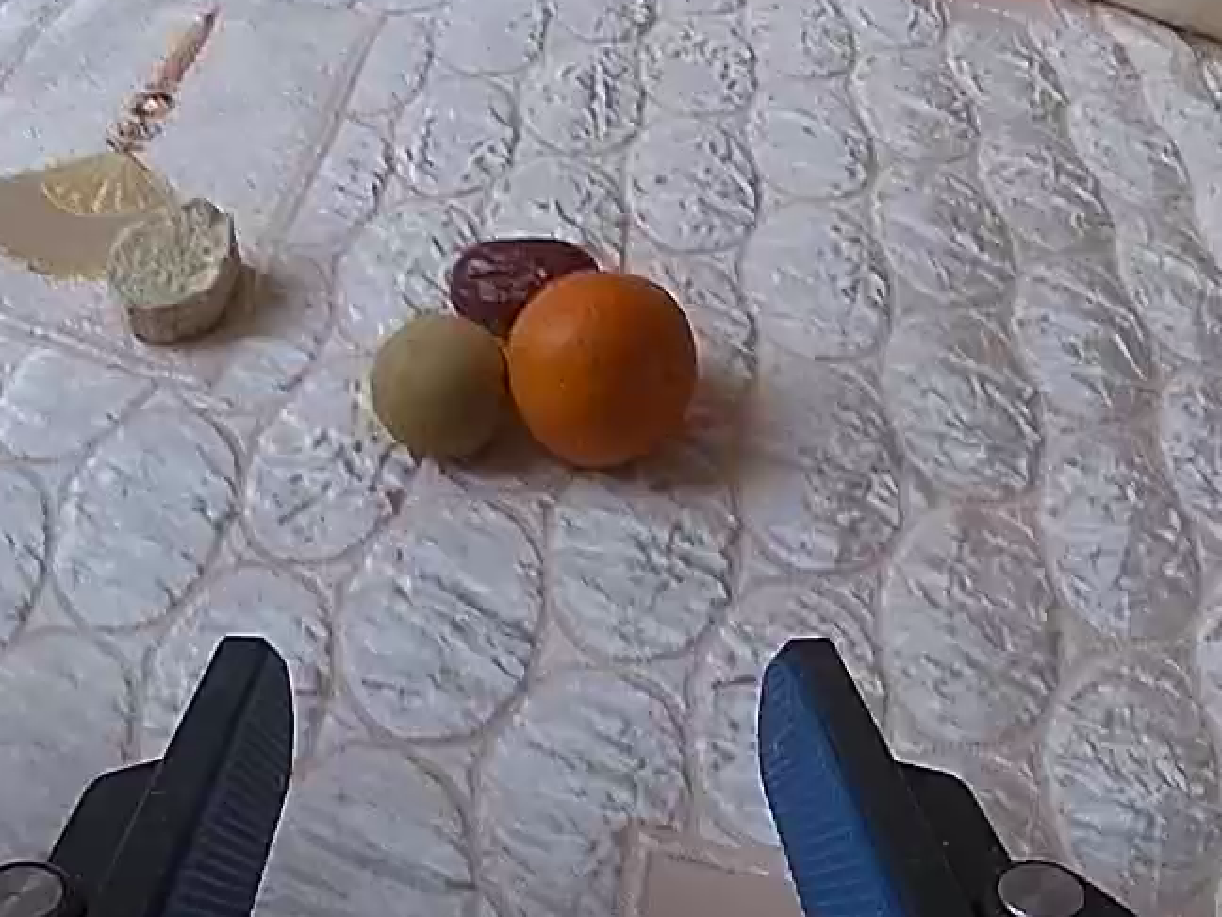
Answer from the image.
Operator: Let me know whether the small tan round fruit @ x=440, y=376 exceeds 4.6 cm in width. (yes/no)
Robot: no
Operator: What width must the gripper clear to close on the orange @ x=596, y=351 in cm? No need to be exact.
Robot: Around 3 cm across.
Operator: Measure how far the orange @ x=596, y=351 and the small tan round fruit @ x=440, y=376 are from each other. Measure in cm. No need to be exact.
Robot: That's roughly 3 cm.
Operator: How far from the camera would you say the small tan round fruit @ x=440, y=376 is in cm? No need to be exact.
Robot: Roughly 19 cm from the viewpoint.
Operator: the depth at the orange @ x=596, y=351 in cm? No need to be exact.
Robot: Close to 18 cm.
